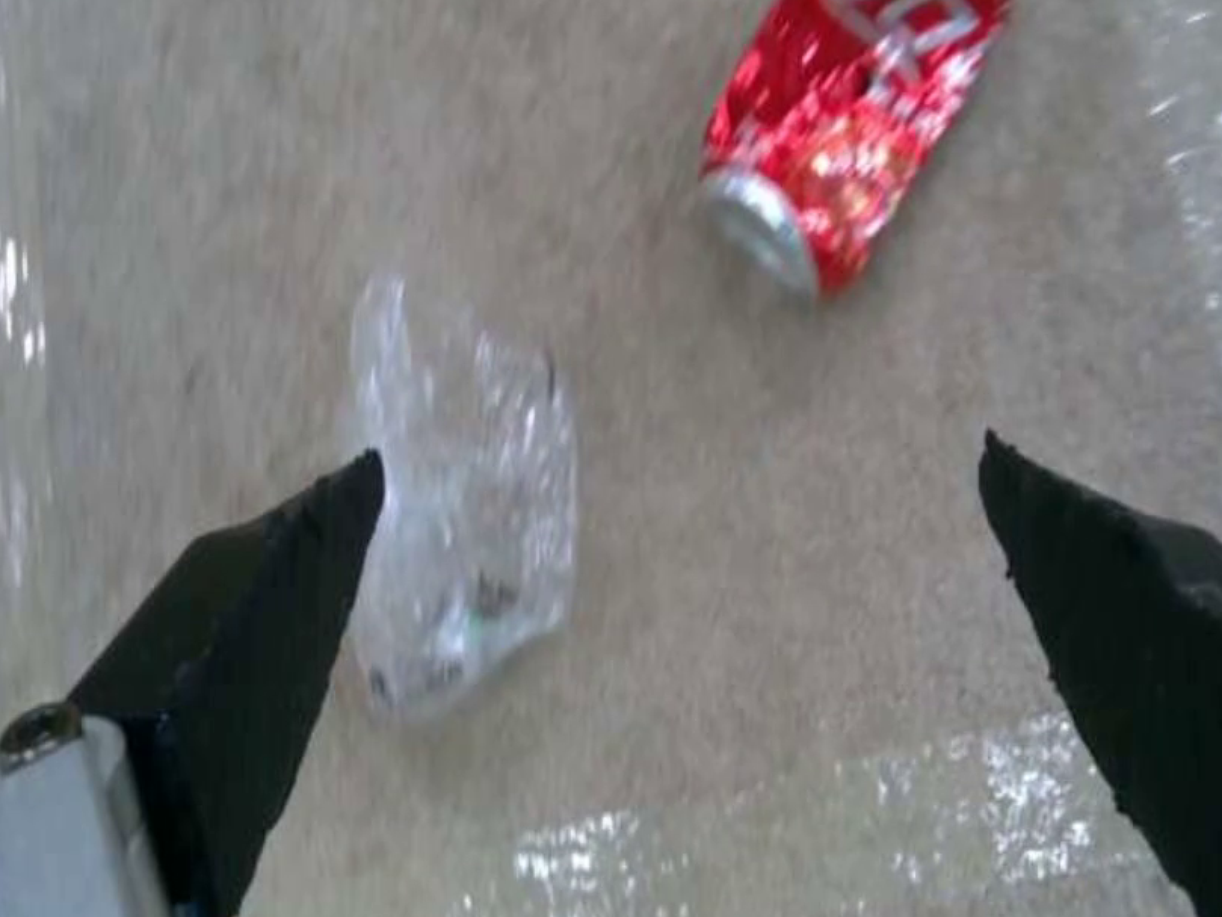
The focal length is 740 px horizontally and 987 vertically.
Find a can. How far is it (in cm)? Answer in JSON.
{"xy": [852, 103], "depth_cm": 26.3}
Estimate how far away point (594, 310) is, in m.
0.318
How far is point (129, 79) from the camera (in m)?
0.387
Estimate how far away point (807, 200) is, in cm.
26.1
